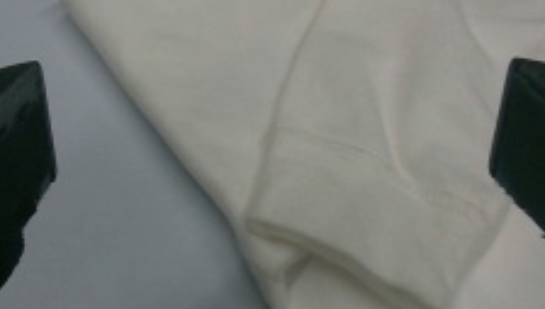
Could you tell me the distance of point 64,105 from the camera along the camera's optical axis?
0.177 m

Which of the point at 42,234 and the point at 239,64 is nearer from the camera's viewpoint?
the point at 42,234

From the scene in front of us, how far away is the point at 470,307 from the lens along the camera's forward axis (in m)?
0.163

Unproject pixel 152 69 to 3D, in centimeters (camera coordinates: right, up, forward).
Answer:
(-4.1, 2.9, 17.7)

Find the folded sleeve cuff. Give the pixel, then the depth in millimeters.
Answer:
(366, 239), 167 millimeters

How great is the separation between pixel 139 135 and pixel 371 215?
80 mm

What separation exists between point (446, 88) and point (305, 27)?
0.191 ft

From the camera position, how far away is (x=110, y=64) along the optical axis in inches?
7.05

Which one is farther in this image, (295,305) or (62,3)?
(62,3)

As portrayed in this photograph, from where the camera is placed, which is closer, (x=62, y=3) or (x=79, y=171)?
(x=79, y=171)

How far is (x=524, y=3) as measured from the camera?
237 mm

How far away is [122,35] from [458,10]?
0.464 feet

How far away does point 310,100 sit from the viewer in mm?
187

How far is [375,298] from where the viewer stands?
16.0 cm

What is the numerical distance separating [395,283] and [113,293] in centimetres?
8.2

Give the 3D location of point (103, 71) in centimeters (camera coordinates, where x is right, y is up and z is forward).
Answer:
(-6.2, 3.0, 18.7)

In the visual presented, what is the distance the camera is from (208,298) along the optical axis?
0.154m

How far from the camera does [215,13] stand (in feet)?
0.637
